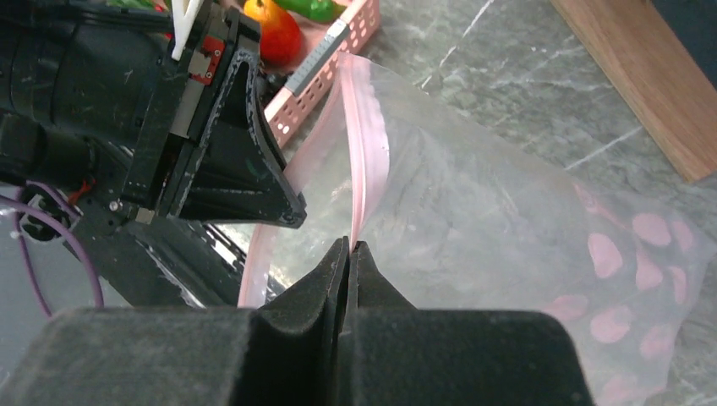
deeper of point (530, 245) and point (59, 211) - point (59, 211)
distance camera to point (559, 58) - 38 cm
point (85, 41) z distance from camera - 14 cm
